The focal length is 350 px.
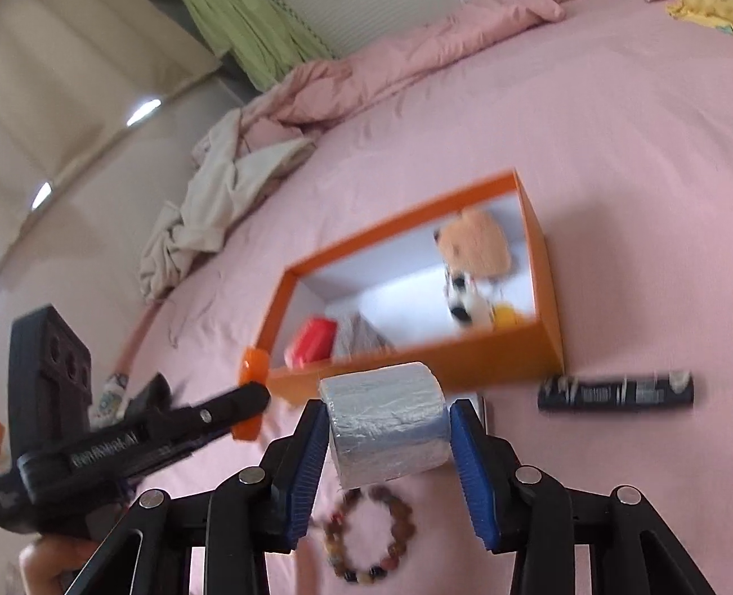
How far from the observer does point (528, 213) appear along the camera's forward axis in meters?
0.20

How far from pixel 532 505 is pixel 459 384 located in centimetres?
14.6

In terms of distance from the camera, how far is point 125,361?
0.86 m

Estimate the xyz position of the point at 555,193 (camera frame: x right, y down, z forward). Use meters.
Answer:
(0.163, -0.094, 0.262)

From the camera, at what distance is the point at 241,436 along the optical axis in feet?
0.57

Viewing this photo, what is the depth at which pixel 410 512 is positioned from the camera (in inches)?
7.03

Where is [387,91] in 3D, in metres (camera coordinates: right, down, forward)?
(0.054, -0.618, 0.908)

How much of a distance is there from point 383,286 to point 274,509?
0.28m

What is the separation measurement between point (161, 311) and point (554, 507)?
1.11m

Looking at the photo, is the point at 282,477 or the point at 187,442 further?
the point at 187,442

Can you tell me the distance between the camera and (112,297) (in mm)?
884

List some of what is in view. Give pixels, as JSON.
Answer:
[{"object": "orange box", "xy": [549, 297]}, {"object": "bead bracelet", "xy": [368, 536]}, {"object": "clear tape roll", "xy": [389, 421]}]

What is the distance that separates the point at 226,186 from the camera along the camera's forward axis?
35.38 inches

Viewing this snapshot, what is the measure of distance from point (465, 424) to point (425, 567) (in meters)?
0.13

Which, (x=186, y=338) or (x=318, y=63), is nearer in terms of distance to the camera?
(x=186, y=338)

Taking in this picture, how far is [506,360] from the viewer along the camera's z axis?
171 mm

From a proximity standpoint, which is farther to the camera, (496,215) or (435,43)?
(435,43)

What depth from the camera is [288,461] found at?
0.08 metres
